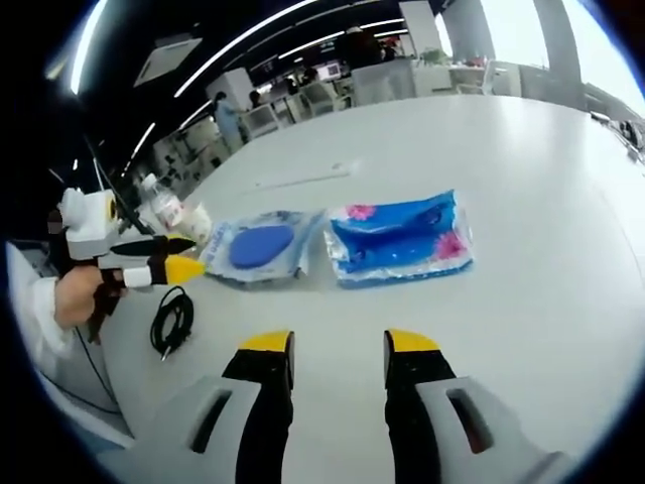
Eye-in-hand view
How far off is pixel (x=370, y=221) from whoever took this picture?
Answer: 24.6 centimetres
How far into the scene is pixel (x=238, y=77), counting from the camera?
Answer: 377.0 centimetres
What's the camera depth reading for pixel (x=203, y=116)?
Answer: 384.3 centimetres
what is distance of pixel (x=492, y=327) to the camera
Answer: 12.0 centimetres
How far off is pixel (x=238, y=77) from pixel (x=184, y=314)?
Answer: 576.6 centimetres
